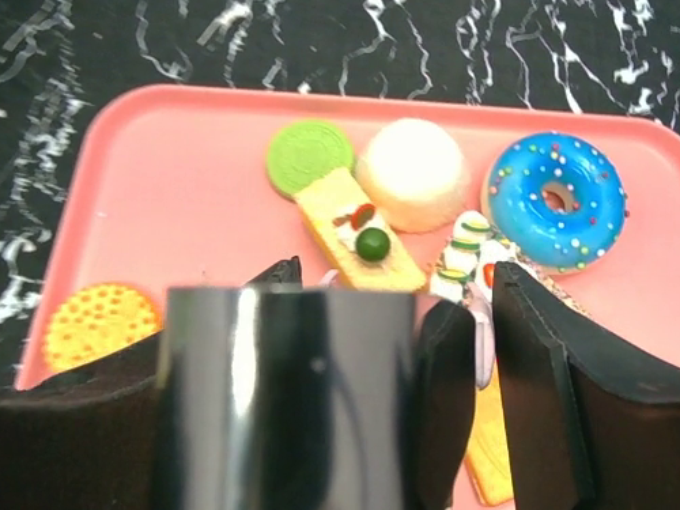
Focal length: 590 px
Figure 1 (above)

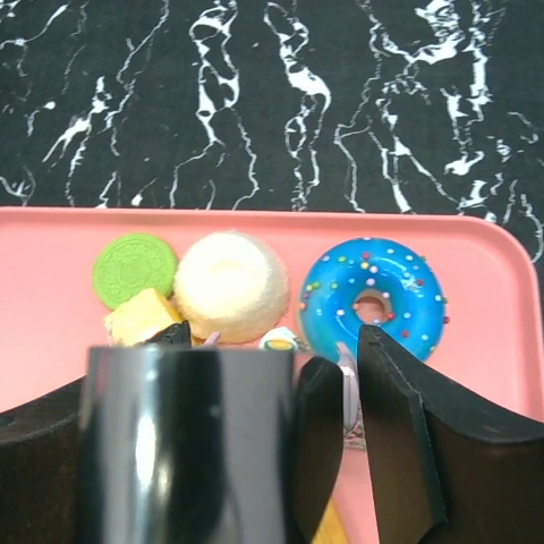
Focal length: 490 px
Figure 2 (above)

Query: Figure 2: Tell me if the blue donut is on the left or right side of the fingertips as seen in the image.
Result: right
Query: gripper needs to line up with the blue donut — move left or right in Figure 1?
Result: right
